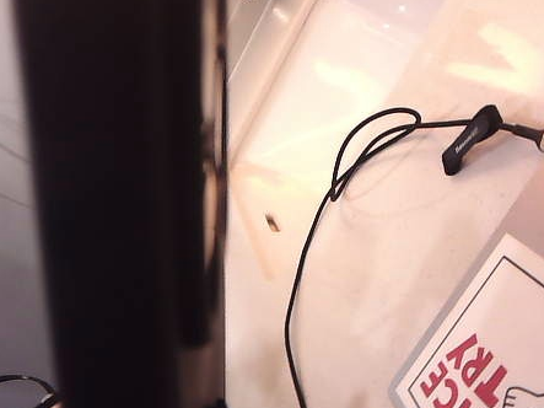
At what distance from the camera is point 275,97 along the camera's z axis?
33.48 inches

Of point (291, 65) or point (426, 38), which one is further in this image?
point (291, 65)

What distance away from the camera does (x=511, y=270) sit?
0.242 metres

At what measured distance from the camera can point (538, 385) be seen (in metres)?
0.208

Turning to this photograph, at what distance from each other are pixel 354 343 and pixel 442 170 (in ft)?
0.400

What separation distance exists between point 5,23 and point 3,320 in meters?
0.629

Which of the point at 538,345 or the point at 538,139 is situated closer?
the point at 538,345

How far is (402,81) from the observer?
1.491 feet

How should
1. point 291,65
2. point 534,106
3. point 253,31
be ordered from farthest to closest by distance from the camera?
point 253,31
point 291,65
point 534,106

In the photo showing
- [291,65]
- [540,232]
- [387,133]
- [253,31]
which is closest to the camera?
[540,232]

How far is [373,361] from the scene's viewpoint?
1.090 ft

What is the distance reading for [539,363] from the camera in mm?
211

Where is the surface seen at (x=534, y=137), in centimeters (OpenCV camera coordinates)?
(12.6, -3.2, 27.8)

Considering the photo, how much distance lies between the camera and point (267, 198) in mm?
703

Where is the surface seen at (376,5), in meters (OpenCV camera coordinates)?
(0.113, -0.215, 0.616)

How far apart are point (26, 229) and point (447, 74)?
0.980 m

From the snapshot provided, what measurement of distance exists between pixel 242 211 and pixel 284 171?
0.261 feet

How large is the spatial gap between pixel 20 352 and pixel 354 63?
3.381 feet

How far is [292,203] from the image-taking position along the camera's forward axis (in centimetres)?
60.0

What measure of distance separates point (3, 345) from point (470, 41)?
119.4 cm

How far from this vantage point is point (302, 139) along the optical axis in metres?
0.672

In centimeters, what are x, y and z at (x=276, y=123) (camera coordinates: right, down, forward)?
(0.7, -11.5, 79.8)

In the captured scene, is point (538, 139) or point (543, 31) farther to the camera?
point (543, 31)
